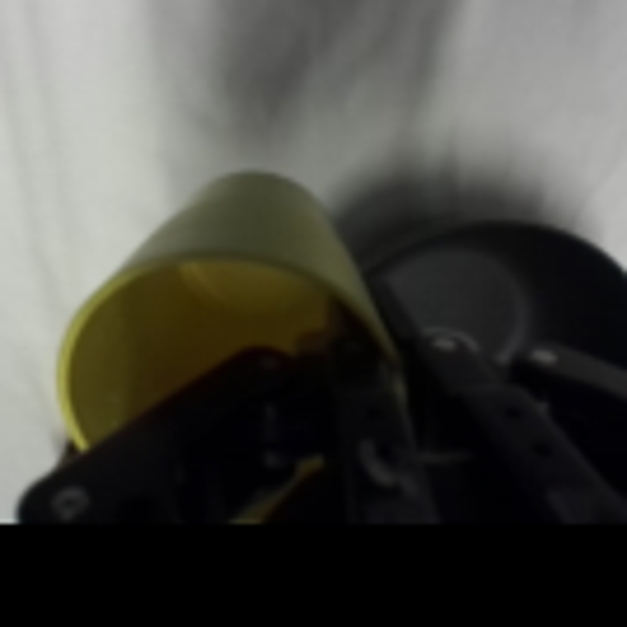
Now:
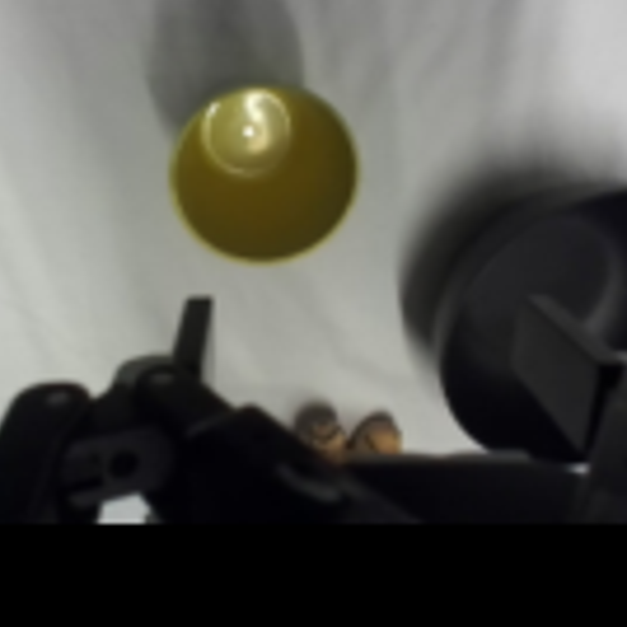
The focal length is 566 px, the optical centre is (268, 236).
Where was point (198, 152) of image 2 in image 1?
hidden
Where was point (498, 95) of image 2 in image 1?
[420, 110]
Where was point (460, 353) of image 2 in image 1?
hidden
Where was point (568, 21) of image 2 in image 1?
[501, 46]
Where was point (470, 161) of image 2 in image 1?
[383, 174]
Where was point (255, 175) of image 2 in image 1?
hidden
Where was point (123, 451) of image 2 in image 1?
on the gripper
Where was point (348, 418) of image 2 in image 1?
hidden
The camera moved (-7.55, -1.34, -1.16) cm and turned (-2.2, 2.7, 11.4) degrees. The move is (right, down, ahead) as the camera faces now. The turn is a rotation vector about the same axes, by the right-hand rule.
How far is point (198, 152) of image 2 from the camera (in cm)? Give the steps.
Match in image 1: hidden, so can't triangulate
Estimated depth ≈ 29.7 cm
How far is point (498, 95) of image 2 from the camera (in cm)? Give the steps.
Match in image 1: (420, 110)
Lens distortion: small
With the camera's turn undone = (420, 110) rotated by (2.2, -2.7, -11.4) degrees = (363, 64)
Shift in x = 363 - 498 = -135 px
Pixels from centre = 363 - 268 = 95 px
Depth = (focal length × move right - pixels from centre × move ahead) / shift = (566 × (-7.55) - 95 × (-1.16)) / (-135) = (-4273.3 - (-110.2)) / (-135) = -4163.1 / (-135) = 30.8 cm
